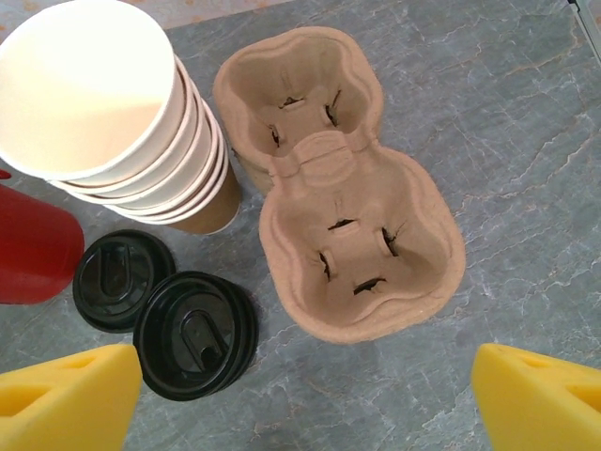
- Camera's view: is rightward or leftward the way to push the black lid at pixel column 124, row 263 so it ends up touching the brown pulp cup carrier at pixel column 362, row 240?
- Rightward
- Pulling the black lid at pixel column 124, row 263 to centre it in the picture: is the trailing edge its left or right side?
- Left
